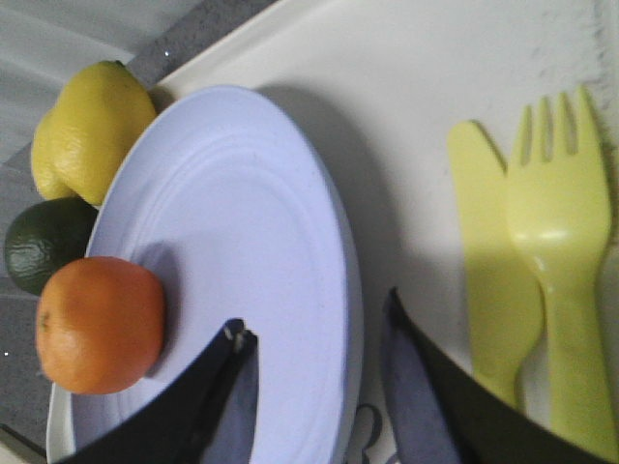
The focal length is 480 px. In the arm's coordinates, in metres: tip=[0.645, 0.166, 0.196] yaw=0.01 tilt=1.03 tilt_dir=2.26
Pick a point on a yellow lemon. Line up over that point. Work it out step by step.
Yellow lemon: at (93, 126)
Where the gripper would land: (444, 363)
Offset right in the image ≈ -0.178 m
Offset up in the image ≈ 0.145 m
Image right, in the arm's axes = (cos(yaw), sin(yaw)) = (cos(0.01), sin(0.01)) = (1.000, 0.010)
Image up, in the arm's axes = (-sin(yaw), cos(yaw)) = (-0.010, 1.000)
Move = offset right × image right + offset up × image up = -0.178 × (1.000, 0.010) + 0.145 × (-0.010, 1.000) = (-0.179, 0.143) m
New position = tip + move = (0.645, 0.166) + (-0.179, 0.143) = (0.466, 0.309) m
Length of the move = √((-0.179)² + 0.143²) = 0.229 m
Lined up before moving (within 0.02 m)? 0.229 ≥ 0.02, so no
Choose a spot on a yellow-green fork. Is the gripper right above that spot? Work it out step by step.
Yellow-green fork: at (556, 223)
Where the gripper would land: (444, 363)
Offset right in the image ≈ 0.043 m
Offset up in the image ≈ 0.033 m
Image right, in the arm's axes = (cos(yaw), sin(yaw)) = (cos(0.01), sin(0.01)) = (1.000, 0.010)
Image up, in the arm's axes = (-sin(yaw), cos(yaw)) = (-0.010, 1.000)
Move = offset right × image right + offset up × image up = 0.043 × (1.000, 0.010) + 0.033 × (-0.010, 1.000) = (0.043, 0.033) m
New position = tip + move = (0.645, 0.166) + (0.043, 0.033) = (0.688, 0.199) m
Length of the move = √(0.043² + 0.033²) = 0.054 m
Lined up (within 0.02 m)? 0.054 ≥ 0.02, so no
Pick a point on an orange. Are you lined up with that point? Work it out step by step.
Orange: at (97, 324)
Where the gripper would land: (444, 363)
Offset right in the image ≈ -0.153 m
Offset up in the image ≈ 0.026 m
Image right, in the arm's axes = (cos(yaw), sin(yaw)) = (cos(0.01), sin(0.01)) = (1.000, 0.010)
Image up, in the arm's axes = (-sin(yaw), cos(yaw)) = (-0.010, 1.000)
Move = offset right × image right + offset up × image up = -0.153 × (1.000, 0.010) + 0.026 × (-0.010, 1.000) = (-0.153, 0.024) m
New position = tip + move = (0.645, 0.166) + (-0.153, 0.024) = (0.492, 0.190) m
Length of the move = √((-0.153)² + 0.024²) = 0.155 m
Lined up (within 0.02 m)? 0.155 ≥ 0.02, so no
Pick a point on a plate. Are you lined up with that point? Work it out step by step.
Plate: at (231, 260)
Where the gripper would land: (444, 363)
Offset right in the image ≈ -0.111 m
Offset up in the image ≈ 0.057 m
Image right, in the arm's axes = (cos(yaw), sin(yaw)) = (cos(0.01), sin(0.01)) = (1.000, 0.010)
Image up, in the arm's axes = (-sin(yaw), cos(yaw)) = (-0.010, 1.000)
Move = offset right × image right + offset up × image up = -0.111 × (1.000, 0.010) + 0.057 × (-0.010, 1.000) = (-0.112, 0.056) m
New position = tip + move = (0.645, 0.166) + (-0.112, 0.056) = (0.533, 0.222) m
Length of the move = √((-0.112)² + 0.056²) = 0.125 m
Lined up (within 0.02 m)? 0.125 ≥ 0.02, so no
